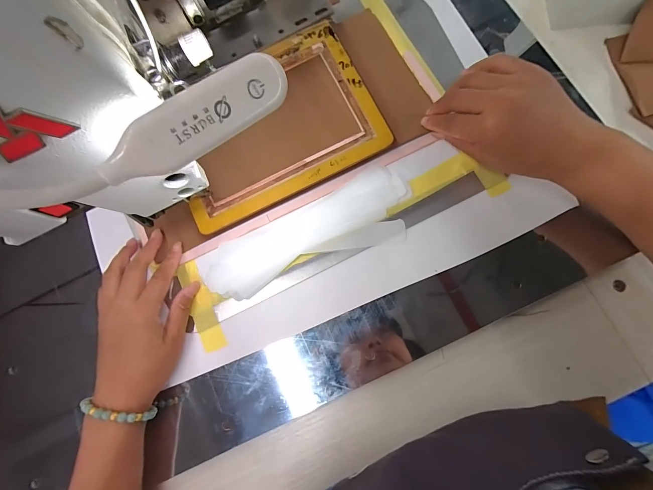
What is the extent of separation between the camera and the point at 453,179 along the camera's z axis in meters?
0.311

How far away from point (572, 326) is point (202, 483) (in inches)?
15.81

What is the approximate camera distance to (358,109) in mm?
319

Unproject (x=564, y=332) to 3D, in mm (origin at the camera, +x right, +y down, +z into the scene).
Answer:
(239, 87, 290)

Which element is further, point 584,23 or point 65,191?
point 584,23

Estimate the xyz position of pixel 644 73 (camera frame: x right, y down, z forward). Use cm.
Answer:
(35.8, -19.4, 32.6)

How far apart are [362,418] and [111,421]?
228 mm

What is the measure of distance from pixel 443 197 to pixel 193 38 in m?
0.259

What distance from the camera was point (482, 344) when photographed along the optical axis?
0.955ft

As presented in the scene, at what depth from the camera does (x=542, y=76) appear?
0.801 feet

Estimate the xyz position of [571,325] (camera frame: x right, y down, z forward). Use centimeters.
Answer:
(24.6, 8.1, 29.1)

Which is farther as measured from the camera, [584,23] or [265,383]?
[584,23]

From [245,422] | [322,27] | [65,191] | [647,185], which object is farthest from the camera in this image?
[322,27]

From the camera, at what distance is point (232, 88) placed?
0.152 metres

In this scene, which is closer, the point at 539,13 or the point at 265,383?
the point at 265,383

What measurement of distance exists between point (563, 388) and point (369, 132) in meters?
0.323

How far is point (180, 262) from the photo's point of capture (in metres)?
0.320

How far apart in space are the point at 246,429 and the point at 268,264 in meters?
0.163

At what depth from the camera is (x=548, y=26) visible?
0.357 meters

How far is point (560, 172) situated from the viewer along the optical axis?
25.2 cm

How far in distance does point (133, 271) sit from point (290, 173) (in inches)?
7.40

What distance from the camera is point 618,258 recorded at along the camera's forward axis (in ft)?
0.944

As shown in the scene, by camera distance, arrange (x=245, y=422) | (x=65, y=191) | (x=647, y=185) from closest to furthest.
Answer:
(x=65, y=191) < (x=647, y=185) < (x=245, y=422)
